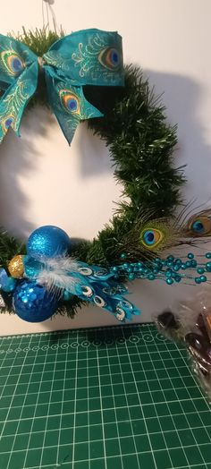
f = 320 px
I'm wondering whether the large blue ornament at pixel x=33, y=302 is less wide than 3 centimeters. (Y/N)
N
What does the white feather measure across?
around 4.0 centimeters
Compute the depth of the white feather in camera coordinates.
around 41.5 centimeters
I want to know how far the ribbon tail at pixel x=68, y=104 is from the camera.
around 38.9 centimeters
